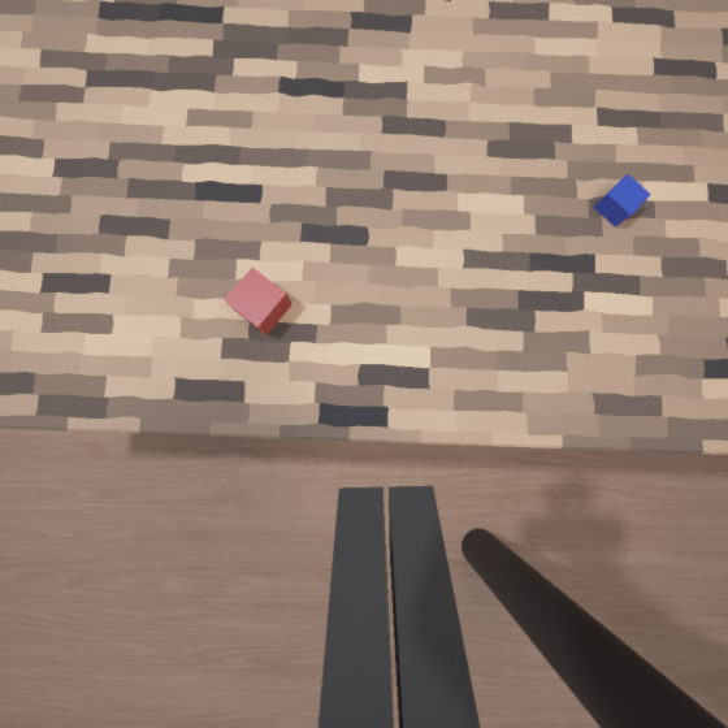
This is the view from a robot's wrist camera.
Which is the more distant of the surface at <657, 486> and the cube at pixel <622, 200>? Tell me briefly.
The surface at <657, 486> is the farther one.

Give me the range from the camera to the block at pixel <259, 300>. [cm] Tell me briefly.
It's 35 cm away.

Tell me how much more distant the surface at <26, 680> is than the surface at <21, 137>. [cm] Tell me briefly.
Estimated 70 cm.

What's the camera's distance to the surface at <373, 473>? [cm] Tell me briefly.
Roughly 117 cm from the viewpoint.

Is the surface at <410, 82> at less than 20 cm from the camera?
no

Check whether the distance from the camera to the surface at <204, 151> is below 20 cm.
no

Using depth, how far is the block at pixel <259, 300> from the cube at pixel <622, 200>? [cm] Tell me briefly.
That's roughly 30 cm.

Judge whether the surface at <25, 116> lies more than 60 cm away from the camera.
no

